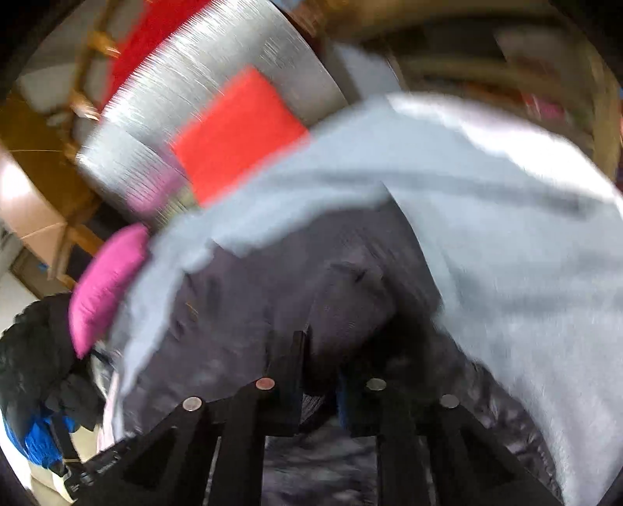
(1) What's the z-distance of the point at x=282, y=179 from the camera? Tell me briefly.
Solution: Approximately 36.6 cm.
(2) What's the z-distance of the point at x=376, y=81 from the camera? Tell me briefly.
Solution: Approximately 64.9 cm.
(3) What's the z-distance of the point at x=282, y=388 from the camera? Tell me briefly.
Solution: Approximately 7.8 cm.
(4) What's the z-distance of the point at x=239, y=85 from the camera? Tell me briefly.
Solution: Approximately 54.8 cm.
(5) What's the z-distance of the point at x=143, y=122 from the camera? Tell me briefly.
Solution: Approximately 56.2 cm.
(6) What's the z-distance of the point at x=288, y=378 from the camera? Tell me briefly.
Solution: Approximately 8.2 cm.
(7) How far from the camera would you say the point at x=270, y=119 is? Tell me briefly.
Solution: Close to 55.9 cm.
